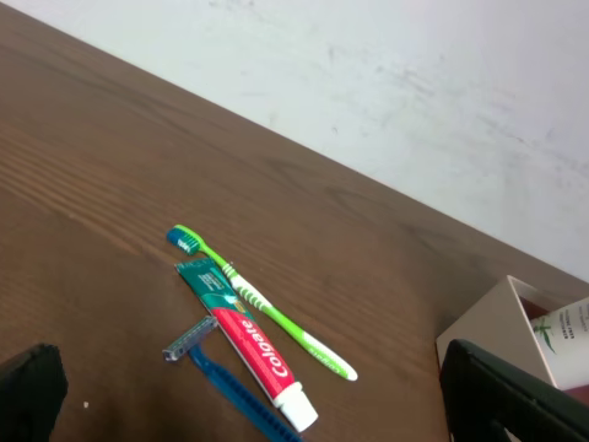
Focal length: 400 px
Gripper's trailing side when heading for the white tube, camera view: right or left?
left

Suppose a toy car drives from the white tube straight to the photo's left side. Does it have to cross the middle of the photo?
yes

